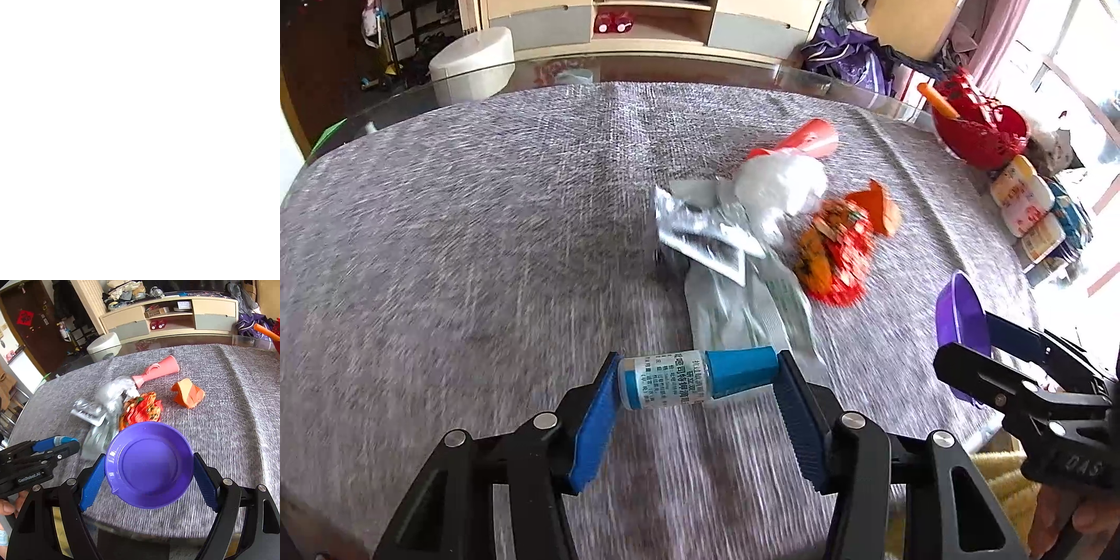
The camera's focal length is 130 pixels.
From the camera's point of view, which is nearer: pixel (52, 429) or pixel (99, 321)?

Pixel (52, 429).

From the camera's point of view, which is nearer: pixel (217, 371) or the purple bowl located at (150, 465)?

The purple bowl located at (150, 465).

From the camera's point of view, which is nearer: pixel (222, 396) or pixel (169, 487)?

Pixel (169, 487).

